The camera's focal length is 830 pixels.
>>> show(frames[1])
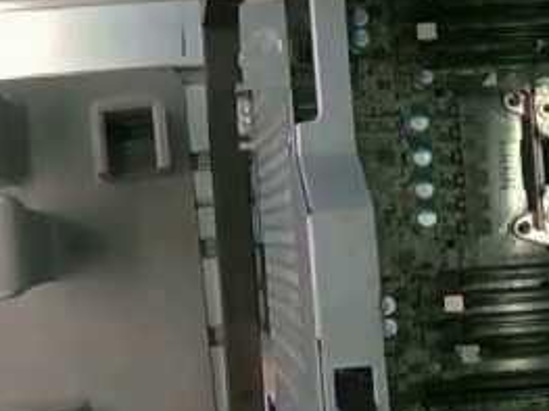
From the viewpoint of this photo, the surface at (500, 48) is 37.5 cm away.
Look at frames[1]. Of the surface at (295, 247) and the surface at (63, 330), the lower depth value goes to the surface at (295, 247).
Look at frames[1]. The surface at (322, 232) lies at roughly 21.0 cm from the camera.
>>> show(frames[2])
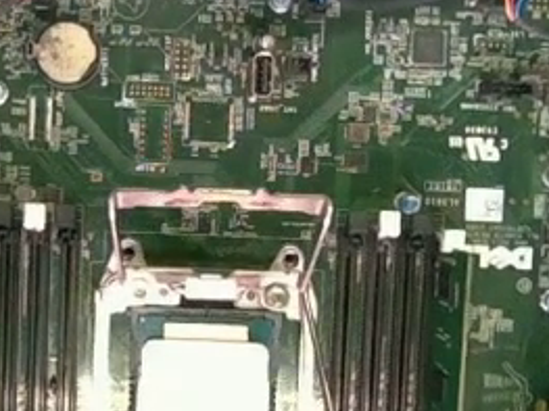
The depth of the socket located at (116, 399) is 28.2 cm.
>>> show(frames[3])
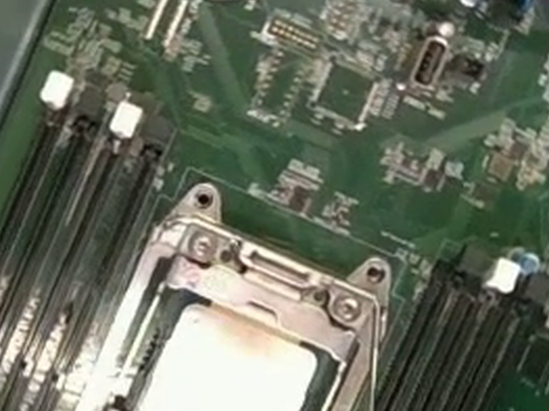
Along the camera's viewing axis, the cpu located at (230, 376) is 24.3 cm out.
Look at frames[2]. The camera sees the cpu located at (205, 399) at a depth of 28.1 cm.
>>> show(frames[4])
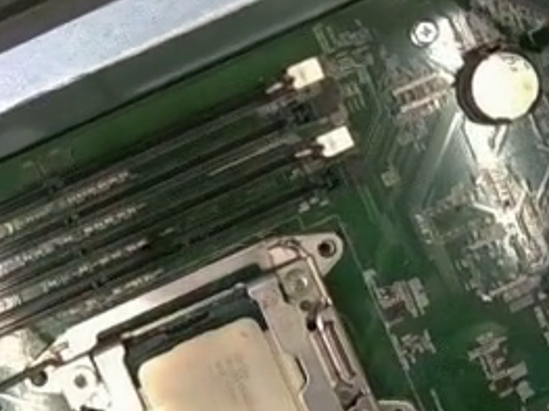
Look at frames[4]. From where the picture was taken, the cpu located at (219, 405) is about 24.4 cm away.
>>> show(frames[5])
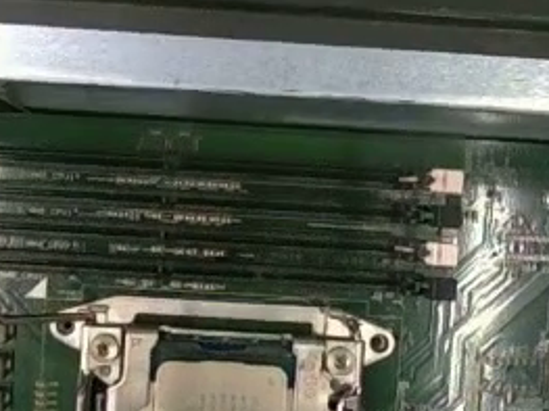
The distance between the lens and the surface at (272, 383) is 24.5 cm.
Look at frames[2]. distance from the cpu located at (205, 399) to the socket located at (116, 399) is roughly 3.1 cm
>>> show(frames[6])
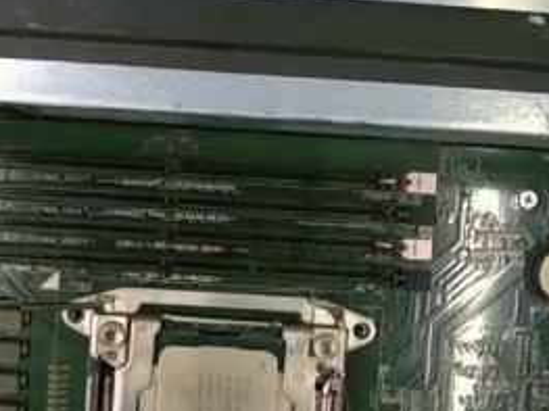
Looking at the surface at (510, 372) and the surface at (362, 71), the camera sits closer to the surface at (362, 71).
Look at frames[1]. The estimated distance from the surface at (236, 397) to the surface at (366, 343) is 16.2 cm.
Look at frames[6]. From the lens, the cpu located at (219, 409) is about 26.9 cm away.
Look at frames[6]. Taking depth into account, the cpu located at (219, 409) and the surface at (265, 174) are 7.9 cm apart.
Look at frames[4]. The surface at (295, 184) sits 24.8 cm from the camera.
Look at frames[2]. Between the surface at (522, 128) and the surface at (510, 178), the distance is 1.8 cm.
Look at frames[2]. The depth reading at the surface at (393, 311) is 29.3 cm.
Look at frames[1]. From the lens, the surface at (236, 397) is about 36.0 cm away.
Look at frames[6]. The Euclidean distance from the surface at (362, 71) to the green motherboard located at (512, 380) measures 19.2 cm.
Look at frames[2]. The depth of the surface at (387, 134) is 29.2 cm.
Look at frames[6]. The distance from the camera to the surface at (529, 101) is 13.0 cm.
